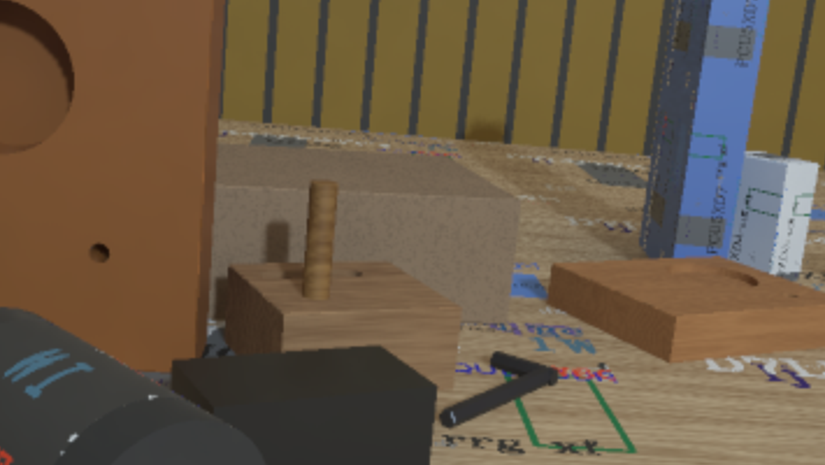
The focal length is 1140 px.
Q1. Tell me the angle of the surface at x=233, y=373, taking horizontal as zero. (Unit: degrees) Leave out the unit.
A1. 0

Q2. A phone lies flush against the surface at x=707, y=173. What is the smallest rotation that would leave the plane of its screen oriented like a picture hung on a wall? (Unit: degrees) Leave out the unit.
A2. 0

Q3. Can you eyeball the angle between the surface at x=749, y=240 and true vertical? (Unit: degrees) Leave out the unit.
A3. 0

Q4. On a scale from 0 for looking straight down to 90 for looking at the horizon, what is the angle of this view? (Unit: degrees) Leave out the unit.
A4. 78

